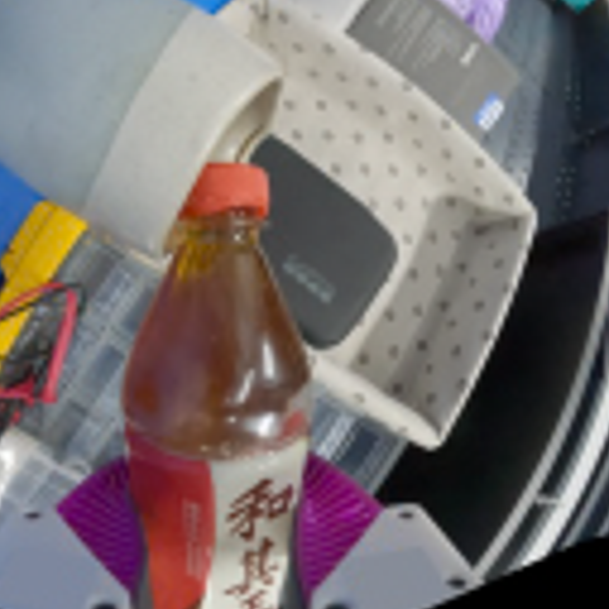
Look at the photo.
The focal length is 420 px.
What's the camera depth reading for the white cup @ (98, 74)? Tell me briefly.
Around 3.5 inches.
What's the camera depth reading for the bottle @ (227, 419)? Tell me briefly.
Somewhere near 3.6 inches.
Of the spot at (11, 227) and the spot at (362, 122), which has the smaller depth? Tell me briefly.
the spot at (11, 227)
Guess how far the spot at (515, 141) is from the lens. Answer in a sentence.
The depth is 32.0 inches.
Which one's further back, the spot at (309, 237) or the spot at (520, 294)? Tell me briefly.
The spot at (520, 294), by depth.
Where along the depth axis is the spot at (184, 35), counting from the camera? Tell me briefly.
Depth: 3.8 inches.
The white cup @ (98, 74) from the bottle @ (227, 419), distance? Tell me briefly.
3.7 inches
